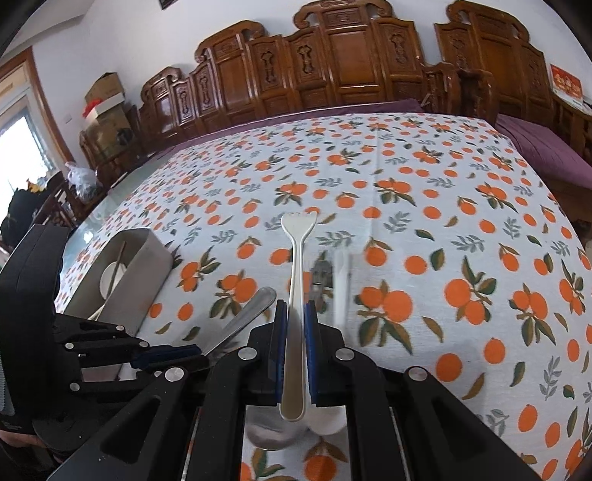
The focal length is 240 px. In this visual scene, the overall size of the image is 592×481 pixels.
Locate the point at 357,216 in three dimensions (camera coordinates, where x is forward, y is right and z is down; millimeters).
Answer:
(251, 67, -27)

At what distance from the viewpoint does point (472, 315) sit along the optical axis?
138 mm

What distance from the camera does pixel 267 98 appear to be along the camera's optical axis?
1163mm

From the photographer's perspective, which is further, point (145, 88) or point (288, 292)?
point (145, 88)

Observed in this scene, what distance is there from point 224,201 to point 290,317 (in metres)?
0.283

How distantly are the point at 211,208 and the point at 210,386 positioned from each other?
1.066ft

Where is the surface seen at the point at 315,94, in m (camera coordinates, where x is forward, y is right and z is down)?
(1.066, 0.104, -0.769)

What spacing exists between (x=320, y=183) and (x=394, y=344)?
0.760 feet

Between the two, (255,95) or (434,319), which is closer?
(434,319)

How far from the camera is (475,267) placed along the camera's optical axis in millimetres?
164

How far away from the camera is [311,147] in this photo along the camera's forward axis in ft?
1.385

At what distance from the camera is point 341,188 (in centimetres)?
29.7

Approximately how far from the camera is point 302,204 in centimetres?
29.2

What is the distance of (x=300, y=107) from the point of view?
3.713ft

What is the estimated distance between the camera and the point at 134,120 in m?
1.566

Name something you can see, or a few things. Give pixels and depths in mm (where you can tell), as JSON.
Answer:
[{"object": "white tablecloth", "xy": [430, 230], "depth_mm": 209}, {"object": "spoon", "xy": [296, 298]}, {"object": "carved furniture", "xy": [335, 58], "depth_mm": 923}, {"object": "holder", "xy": [121, 276]}]

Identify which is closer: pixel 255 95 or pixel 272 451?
pixel 272 451

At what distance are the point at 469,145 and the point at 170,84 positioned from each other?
1.869 metres
